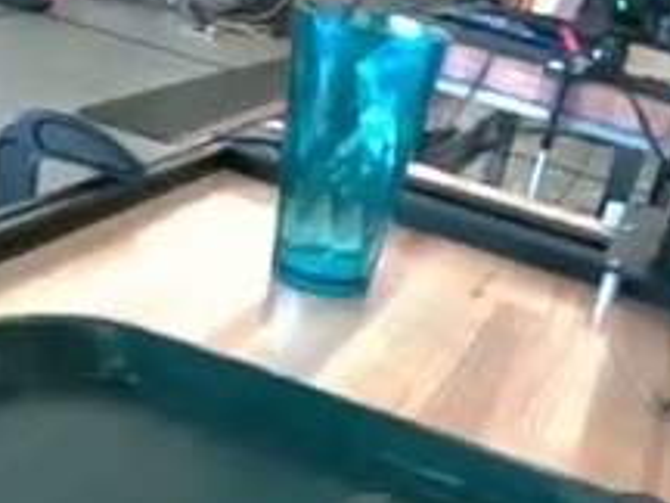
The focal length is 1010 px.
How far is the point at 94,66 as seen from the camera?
4439mm

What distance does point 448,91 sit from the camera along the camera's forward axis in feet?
5.745

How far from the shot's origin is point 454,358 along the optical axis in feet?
1.828

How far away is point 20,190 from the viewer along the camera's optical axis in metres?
0.672

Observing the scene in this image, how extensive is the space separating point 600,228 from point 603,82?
952mm

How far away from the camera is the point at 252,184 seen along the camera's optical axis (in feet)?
2.563

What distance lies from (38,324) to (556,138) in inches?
53.89

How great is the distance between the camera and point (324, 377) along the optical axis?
1.661ft

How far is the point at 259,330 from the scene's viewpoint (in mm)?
540

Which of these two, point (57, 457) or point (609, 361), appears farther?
point (609, 361)

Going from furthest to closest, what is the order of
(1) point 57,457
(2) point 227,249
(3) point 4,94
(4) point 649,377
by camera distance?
(3) point 4,94
(2) point 227,249
(4) point 649,377
(1) point 57,457

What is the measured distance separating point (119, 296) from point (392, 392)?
15.7 cm

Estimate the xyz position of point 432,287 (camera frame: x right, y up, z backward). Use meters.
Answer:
(0.064, -0.024, -0.651)

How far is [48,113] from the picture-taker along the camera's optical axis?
659mm

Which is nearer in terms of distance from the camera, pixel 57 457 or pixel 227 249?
pixel 57 457

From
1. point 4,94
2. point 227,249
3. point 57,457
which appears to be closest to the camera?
point 57,457

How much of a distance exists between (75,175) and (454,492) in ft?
1.189

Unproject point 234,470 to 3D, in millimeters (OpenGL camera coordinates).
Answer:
(-41, -90, -409)

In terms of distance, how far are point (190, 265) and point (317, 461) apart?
212 millimetres

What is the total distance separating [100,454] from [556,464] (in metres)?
0.210

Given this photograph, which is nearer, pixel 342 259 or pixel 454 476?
pixel 454 476

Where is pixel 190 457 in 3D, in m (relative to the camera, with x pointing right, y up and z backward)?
(-0.058, -0.085, -0.411)

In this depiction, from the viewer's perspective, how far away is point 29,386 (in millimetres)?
439
